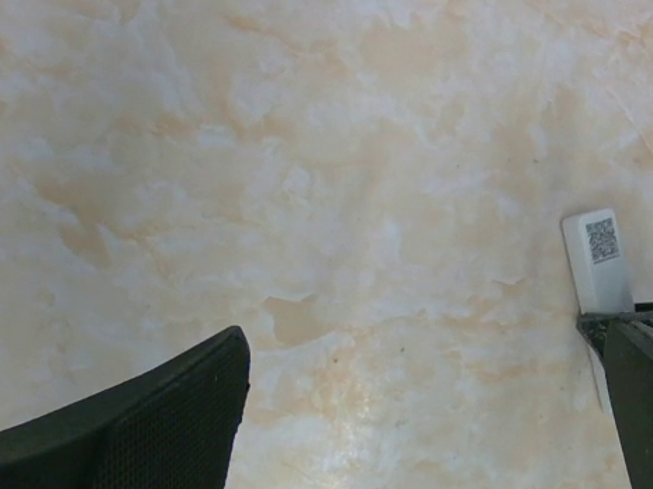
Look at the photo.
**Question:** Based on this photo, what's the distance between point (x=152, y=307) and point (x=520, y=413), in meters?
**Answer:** 0.241 m.

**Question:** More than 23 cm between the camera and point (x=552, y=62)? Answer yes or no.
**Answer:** Yes.

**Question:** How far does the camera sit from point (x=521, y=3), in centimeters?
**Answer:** 42.0 cm.

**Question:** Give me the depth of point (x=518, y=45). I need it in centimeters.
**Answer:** 41.6 cm.

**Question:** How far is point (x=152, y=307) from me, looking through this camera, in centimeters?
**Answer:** 33.0 cm.

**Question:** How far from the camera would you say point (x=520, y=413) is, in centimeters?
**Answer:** 39.4 cm.

